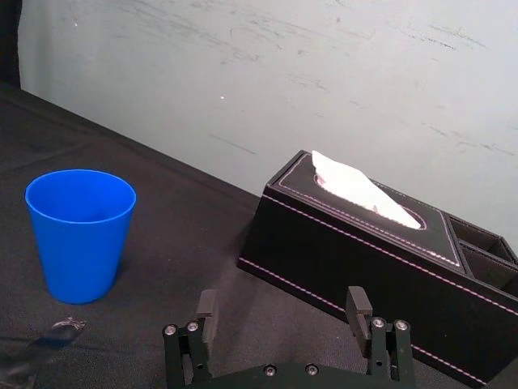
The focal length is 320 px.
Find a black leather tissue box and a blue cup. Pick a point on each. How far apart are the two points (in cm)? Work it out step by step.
Black leather tissue box: pixel (445, 275), depth: about 24.4 cm
Blue cup: pixel (79, 208), depth: about 24.1 cm
Gap across the image: about 28.5 cm
Depth gap = 24.4 - 24.1 = 0.3 cm
Straight-line distance = sqrt(gap across the image^2 + depth gap^2) = sqrt(28.5^2 + 0.3^2) = 28.5 cm
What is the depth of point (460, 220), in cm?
34.4
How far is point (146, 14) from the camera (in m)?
0.671
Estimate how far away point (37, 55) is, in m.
0.802
